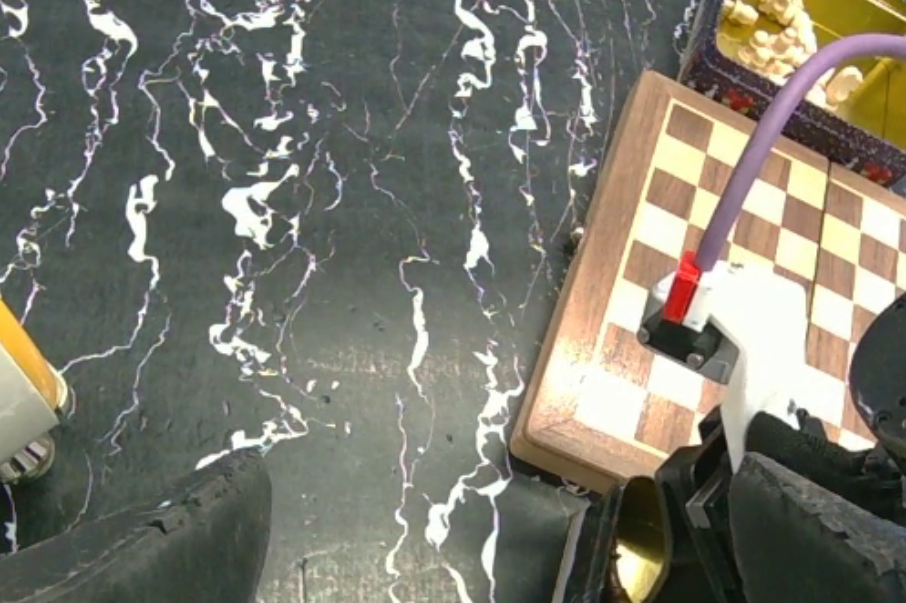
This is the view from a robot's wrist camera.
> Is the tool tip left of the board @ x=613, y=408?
yes
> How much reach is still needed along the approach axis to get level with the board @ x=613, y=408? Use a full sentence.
In the pointing direction, the distance still to close between the jaws and the board @ x=613, y=408 is 6.4 in.
